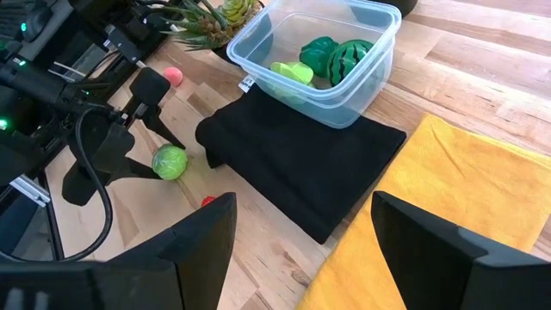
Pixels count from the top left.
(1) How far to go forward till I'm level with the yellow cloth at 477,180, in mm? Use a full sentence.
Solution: Along the tool axis, the yellow cloth at 477,180 sits beyond the tool tip by 121 millimetres.
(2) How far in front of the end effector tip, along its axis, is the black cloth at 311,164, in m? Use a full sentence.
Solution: Along the tool axis, the black cloth at 311,164 sits beyond the tool tip by 0.193 metres.
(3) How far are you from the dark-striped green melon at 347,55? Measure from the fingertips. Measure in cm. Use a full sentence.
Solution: From the fingertips, the distance to the dark-striped green melon at 347,55 comes to 22.8 centimetres.
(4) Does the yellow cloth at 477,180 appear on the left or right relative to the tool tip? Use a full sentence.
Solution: To bring the tool in line with the yellow cloth at 477,180, nudge it right.
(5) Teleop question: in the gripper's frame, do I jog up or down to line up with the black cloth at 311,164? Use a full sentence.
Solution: To aim directly at the black cloth at 311,164, the end effector must shift, in its own frame, down.
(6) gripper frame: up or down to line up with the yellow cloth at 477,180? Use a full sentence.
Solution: For pointing at the yellow cloth at 477,180, the required vertical shift in gripper coordinates is down.
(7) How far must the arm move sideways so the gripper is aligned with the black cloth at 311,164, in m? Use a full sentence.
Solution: The off-center distance of the black cloth at 311,164 from the gripper centerline is 0.023 metres to the right.
